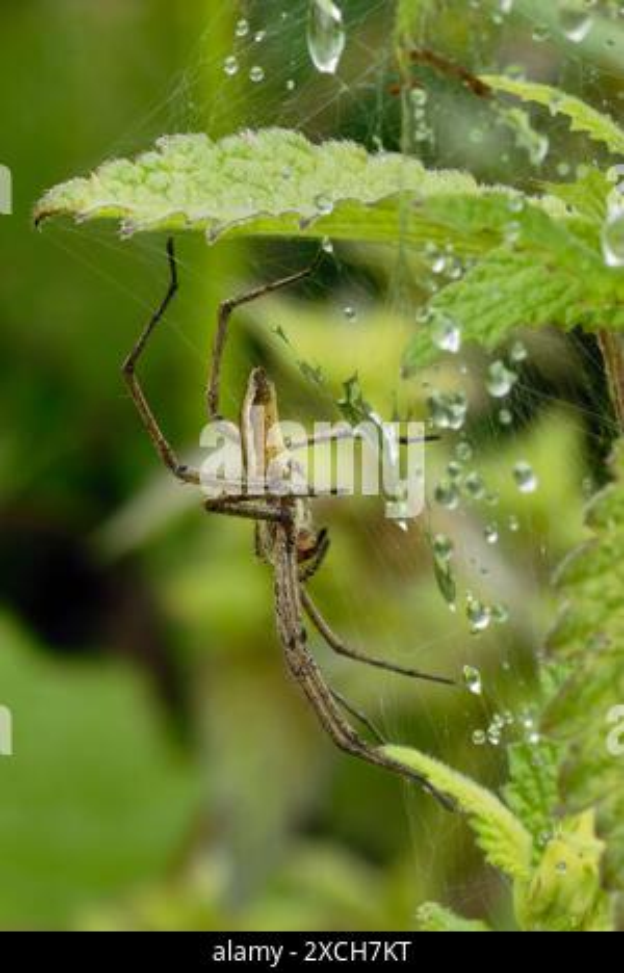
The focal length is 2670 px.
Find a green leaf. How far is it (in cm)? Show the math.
Location: (281, 192)
Edge pixels: (48, 192), (539, 204)
Size in pixels = √((539 - 48)² + (204 - 192)²) = 491 px
True size ≈ 3.3 cm
Depth = focal length · true size / size in pixels = 2670 · 3.3 / 491 = 17.9 cm
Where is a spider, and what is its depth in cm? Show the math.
Location: (277, 527)
Edge pixels: (169, 240), (444, 805)
Size in pixels = √((444 - 169)² + (805 - 240)²) = 628 px
True size ≈ 4.9 cm
Depth = focal length · true size / size in pixels = 2670 · 4.9 / 628 = 20.8 cm
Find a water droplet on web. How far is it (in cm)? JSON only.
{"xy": [446, 568], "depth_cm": 18.6}
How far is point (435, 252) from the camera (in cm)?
17.6
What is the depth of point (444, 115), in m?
0.19
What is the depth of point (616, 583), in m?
0.16
